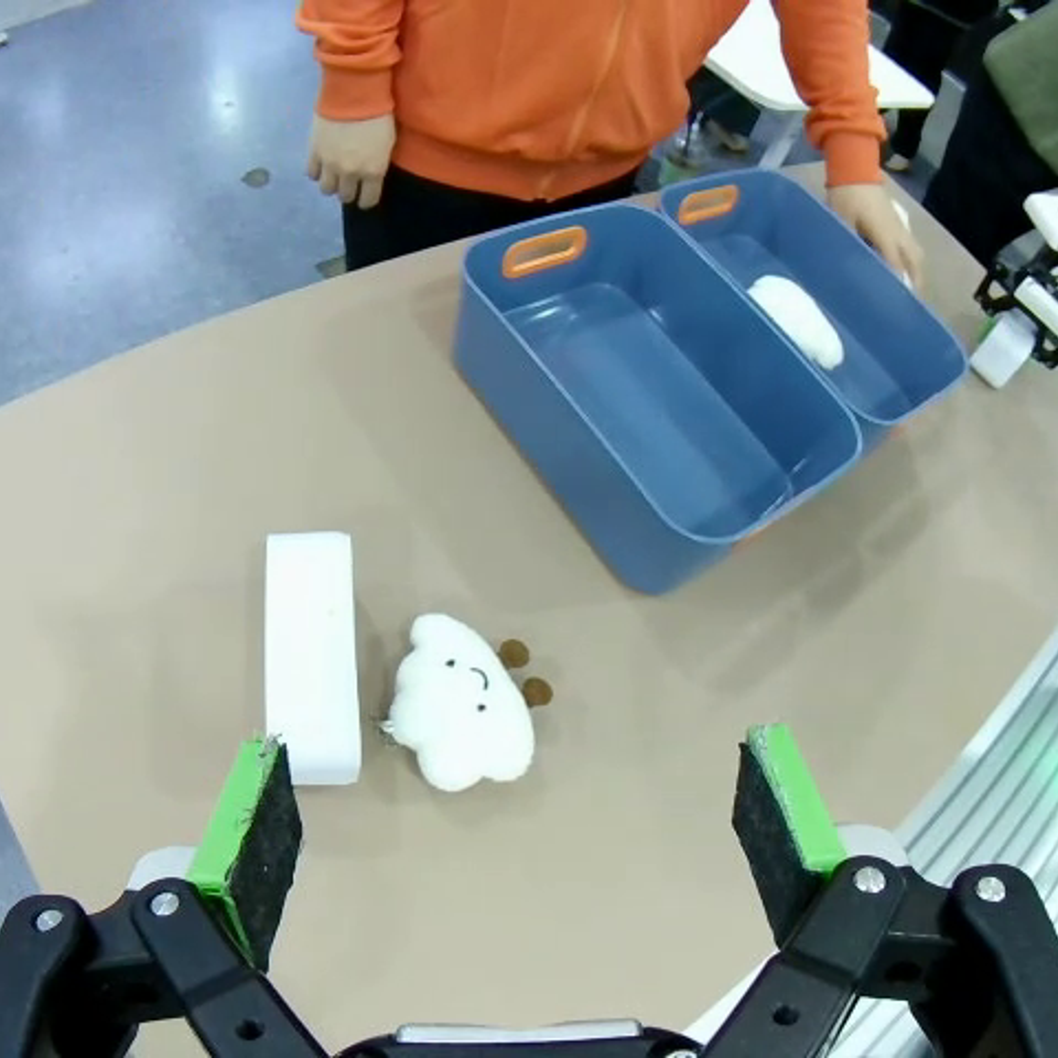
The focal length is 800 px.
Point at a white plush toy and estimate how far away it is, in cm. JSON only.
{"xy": [459, 710], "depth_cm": 43.6}
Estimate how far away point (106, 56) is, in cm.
213.7
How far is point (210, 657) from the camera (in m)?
0.457
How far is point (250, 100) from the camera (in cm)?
212.4
